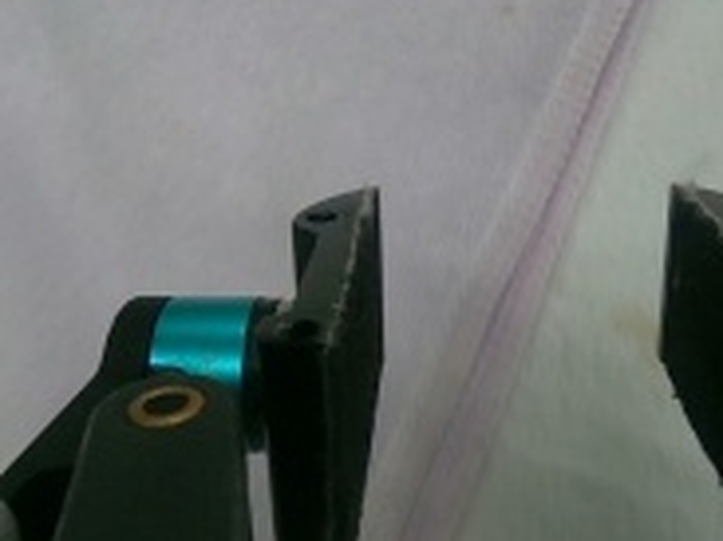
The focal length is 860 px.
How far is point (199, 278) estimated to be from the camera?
14.3cm

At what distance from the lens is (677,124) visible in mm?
144

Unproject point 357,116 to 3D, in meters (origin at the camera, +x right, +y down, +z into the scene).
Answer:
(0.000, -0.029, 0.159)

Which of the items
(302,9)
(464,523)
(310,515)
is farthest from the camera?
(302,9)

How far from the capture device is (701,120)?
0.143 metres

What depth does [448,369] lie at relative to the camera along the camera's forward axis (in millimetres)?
131

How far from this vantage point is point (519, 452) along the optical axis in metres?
0.122

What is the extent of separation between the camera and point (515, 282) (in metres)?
0.135

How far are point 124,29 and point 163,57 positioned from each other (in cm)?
1.4

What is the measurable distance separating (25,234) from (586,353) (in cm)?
10.2

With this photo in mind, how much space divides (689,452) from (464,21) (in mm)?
92

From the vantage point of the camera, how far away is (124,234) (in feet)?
0.513

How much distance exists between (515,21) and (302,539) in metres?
0.118

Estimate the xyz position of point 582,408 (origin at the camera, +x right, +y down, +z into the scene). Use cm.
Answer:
(3.2, 2.0, 12.3)

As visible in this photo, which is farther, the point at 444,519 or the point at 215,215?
the point at 215,215

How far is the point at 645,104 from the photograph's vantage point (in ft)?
0.484

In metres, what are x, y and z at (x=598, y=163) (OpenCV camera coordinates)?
(0.041, -0.018, 0.143)

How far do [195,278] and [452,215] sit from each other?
0.044 meters

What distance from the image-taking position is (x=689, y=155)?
0.140 metres

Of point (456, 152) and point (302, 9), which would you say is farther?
point (302, 9)

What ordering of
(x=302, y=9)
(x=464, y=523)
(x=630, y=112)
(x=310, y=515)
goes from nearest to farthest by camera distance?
(x=310, y=515), (x=464, y=523), (x=630, y=112), (x=302, y=9)

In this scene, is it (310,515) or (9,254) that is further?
(9,254)
